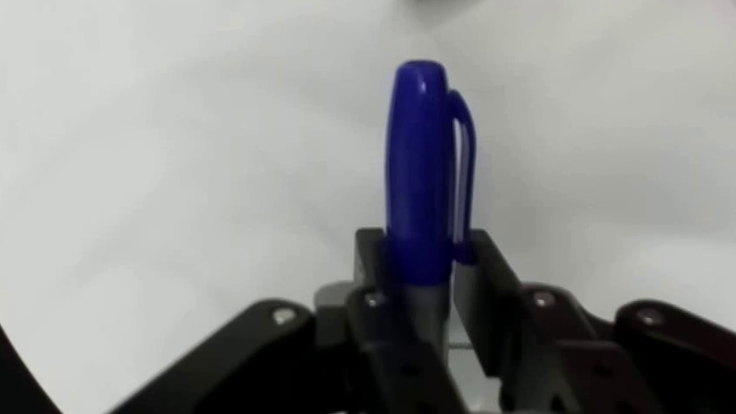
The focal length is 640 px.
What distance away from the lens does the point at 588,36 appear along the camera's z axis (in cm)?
29.9

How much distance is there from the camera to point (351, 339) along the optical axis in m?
0.117

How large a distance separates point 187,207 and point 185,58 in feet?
0.275

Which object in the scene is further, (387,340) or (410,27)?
(410,27)

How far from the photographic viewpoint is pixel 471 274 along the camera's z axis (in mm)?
157

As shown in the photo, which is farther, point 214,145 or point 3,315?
point 3,315

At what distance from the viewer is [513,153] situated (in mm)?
312

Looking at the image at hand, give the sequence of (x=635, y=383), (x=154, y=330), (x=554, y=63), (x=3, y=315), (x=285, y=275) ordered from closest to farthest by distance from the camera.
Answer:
(x=635, y=383), (x=554, y=63), (x=285, y=275), (x=154, y=330), (x=3, y=315)

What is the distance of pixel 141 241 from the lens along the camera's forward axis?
366mm

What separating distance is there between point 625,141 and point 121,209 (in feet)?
0.893

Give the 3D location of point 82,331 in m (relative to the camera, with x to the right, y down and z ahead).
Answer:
(-0.178, 0.078, 0.382)

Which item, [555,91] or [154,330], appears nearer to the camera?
[555,91]

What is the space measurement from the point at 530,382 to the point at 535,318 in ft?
0.039

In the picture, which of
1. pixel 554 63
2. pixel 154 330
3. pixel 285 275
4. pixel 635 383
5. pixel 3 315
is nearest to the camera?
pixel 635 383

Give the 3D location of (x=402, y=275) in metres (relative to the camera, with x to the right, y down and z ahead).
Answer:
(0.008, 0.017, 0.159)

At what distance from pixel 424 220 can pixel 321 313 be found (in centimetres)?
3.8

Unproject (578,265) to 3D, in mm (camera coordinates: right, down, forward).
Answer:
(97, 27, 309)

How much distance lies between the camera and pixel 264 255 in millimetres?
348

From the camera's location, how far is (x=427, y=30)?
31.6cm

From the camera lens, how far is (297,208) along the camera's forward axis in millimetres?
341

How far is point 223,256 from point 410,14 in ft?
0.541

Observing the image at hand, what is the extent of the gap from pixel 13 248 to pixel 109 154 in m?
0.096

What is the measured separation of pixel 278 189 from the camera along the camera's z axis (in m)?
0.343
